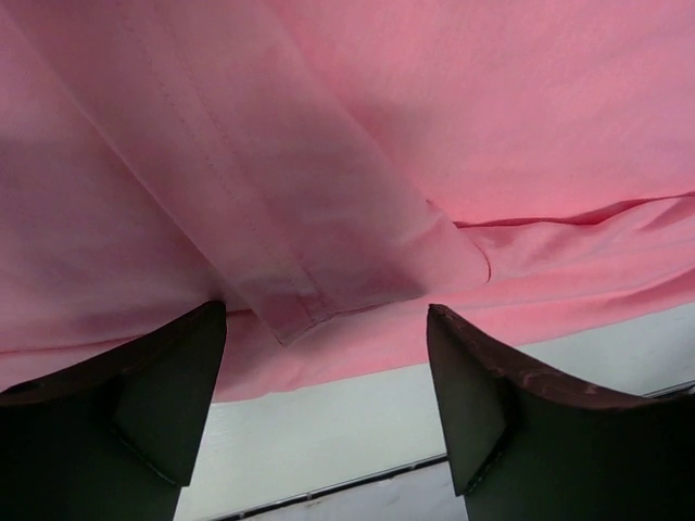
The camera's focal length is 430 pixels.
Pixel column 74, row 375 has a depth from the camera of eight centimetres.
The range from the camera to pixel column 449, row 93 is twelve centimetres.
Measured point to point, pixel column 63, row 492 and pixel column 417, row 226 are eleven centimetres apart.
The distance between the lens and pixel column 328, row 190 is thirteen centimetres.
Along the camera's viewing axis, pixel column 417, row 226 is fourteen centimetres out.
